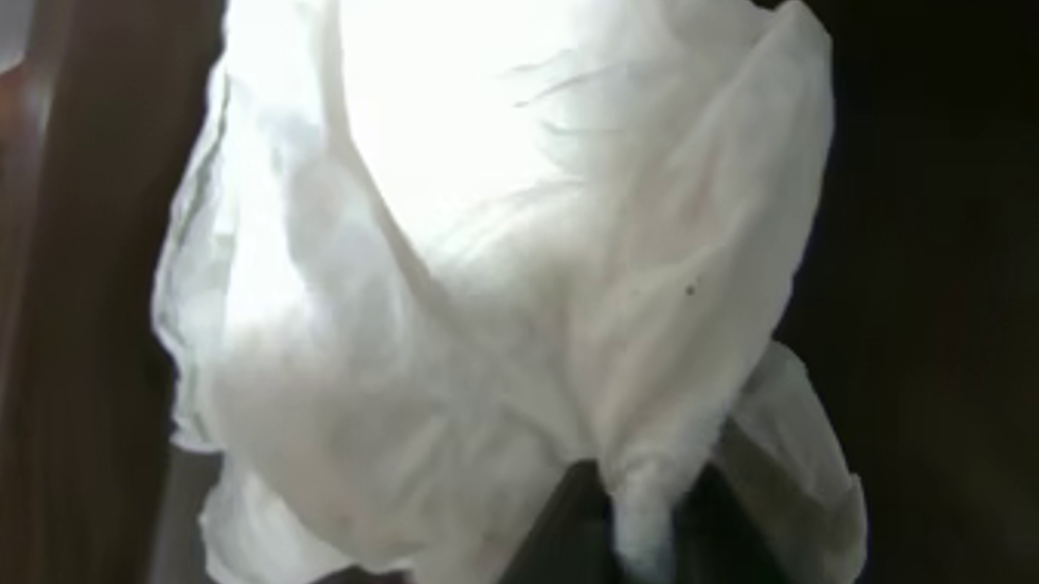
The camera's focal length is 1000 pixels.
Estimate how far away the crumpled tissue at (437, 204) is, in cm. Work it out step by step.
Physical size ≈ 6.9 cm
Opposite edges: (169, 236), (823, 160)
Size in pixels = √((823 − 169)² + (236 − 160)²) = 658 px
Distance from the camera = focal length × physical size ÷ size in pixels = 1000 × 6.9 ÷ 658 = 10.5 cm
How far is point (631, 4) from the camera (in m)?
0.104
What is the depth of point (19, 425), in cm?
10.0
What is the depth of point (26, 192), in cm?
10.2
